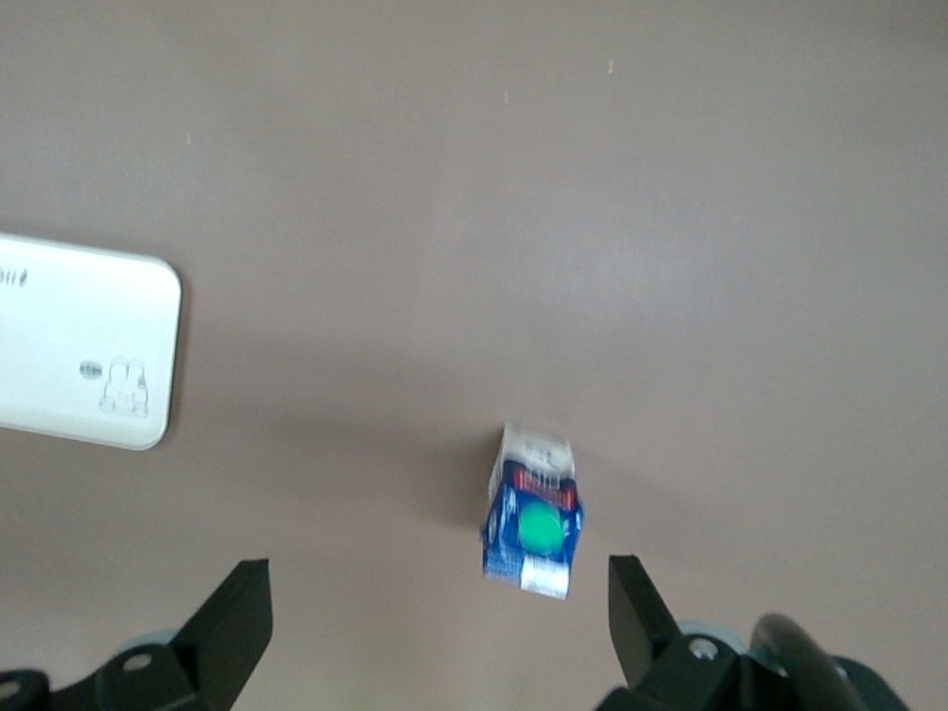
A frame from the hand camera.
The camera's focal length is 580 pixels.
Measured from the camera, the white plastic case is 65.7cm away.
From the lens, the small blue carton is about 41.2cm away.
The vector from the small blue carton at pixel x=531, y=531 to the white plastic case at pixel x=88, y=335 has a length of 56.7cm.
